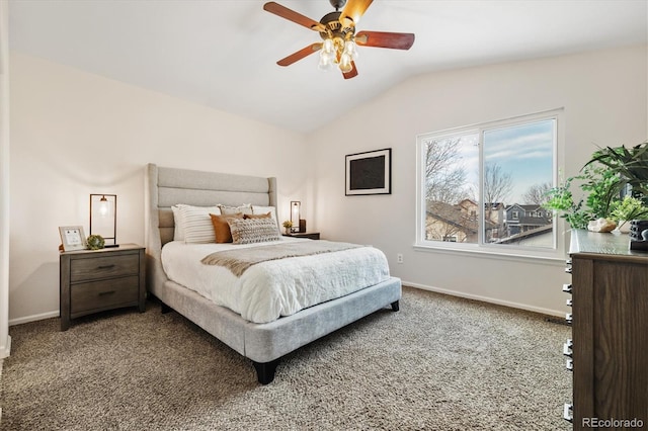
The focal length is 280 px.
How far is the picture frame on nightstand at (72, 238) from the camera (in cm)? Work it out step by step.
Edges: (60, 238), (86, 238)
Physical size ≈ 25.0 cm
Size in the image = 86 − 60 = 26 px
Depth = focal length × physical size ÷ size in the image = 280 × 25.0 ÷ 26 = 269.2 cm
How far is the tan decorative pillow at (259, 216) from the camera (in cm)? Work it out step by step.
Edges: (242, 216), (271, 214)
Physical size ≈ 35.0 cm
Size in the image = √((271 − 242)² + (216 − 214)²) = 29 px
Depth = focal length × physical size ÷ size in the image = 280 × 35.0 ÷ 29 = 337.9 cm
